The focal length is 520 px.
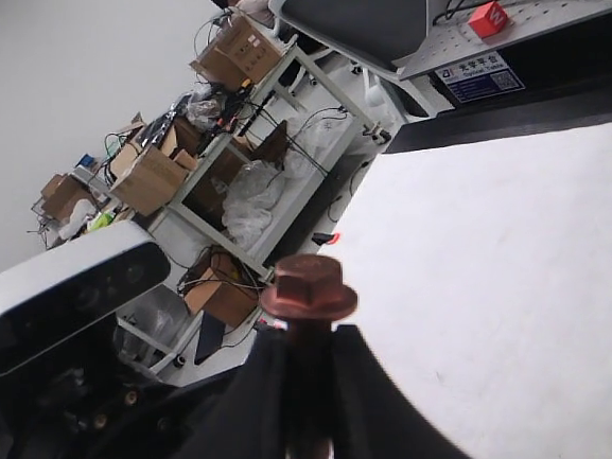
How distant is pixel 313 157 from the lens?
2329 millimetres

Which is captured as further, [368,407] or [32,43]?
[32,43]

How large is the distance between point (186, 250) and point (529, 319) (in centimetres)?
205.3

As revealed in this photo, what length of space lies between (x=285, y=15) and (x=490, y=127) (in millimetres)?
777

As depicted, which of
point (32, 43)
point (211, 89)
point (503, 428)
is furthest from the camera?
point (32, 43)

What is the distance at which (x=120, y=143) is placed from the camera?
2.64m

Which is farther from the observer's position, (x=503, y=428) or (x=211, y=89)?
(x=211, y=89)

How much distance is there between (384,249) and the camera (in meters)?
0.63

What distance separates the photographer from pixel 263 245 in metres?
2.24

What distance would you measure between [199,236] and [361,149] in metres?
0.85

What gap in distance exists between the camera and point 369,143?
2.41m

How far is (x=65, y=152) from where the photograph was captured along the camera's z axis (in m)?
3.29

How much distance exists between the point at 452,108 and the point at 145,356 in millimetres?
2367

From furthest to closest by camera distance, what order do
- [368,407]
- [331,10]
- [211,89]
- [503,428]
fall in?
[211,89], [331,10], [503,428], [368,407]

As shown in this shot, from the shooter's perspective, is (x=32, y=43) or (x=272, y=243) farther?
(x=32, y=43)

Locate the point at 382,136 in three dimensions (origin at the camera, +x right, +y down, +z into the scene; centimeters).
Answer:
(34.5, -42.1, 232.9)

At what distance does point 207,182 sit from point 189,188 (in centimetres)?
35.7

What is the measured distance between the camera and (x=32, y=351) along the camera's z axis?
0.577 ft

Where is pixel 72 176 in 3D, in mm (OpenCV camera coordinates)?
(-1360, -310, 3035)

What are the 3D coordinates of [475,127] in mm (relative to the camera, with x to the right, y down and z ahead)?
(216, -130, 660)

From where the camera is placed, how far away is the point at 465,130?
2.210 ft

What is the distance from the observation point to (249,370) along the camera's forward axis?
9.7 centimetres

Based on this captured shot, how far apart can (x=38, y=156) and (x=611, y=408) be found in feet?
11.47
